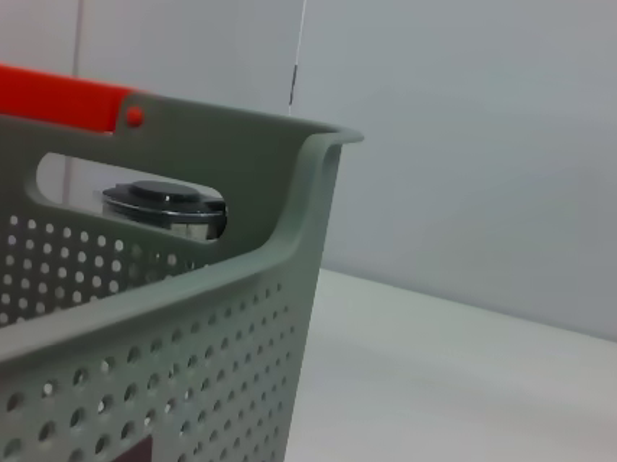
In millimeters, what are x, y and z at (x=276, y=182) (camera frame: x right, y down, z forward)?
(-14, -21, 377)

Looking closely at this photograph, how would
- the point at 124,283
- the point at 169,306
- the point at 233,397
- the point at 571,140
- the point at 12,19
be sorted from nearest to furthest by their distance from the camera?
the point at 169,306, the point at 233,397, the point at 124,283, the point at 12,19, the point at 571,140

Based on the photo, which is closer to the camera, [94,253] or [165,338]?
[165,338]

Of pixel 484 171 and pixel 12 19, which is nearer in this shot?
pixel 12 19

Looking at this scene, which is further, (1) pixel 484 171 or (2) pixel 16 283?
(1) pixel 484 171

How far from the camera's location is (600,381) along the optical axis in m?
0.71

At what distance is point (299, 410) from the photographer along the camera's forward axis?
22.09 inches

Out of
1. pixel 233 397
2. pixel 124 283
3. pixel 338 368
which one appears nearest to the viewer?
pixel 233 397

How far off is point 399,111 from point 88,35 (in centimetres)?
39.6

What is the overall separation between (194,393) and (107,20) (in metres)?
0.43

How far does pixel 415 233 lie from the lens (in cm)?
92.6

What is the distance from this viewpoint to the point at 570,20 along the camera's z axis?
844 millimetres

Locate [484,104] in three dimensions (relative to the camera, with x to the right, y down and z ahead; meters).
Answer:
(0.176, -0.126, 0.884)

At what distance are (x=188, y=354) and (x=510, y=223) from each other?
683 mm

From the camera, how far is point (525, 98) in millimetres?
868

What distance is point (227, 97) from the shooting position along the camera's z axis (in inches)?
32.13

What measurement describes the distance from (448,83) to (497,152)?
0.283ft

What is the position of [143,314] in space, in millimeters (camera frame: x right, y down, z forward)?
(-38, 19, 204)

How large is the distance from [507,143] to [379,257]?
0.592 feet

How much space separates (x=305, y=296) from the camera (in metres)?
0.33

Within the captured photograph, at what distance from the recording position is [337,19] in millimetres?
934

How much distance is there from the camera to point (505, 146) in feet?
2.89

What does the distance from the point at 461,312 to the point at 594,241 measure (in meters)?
0.14
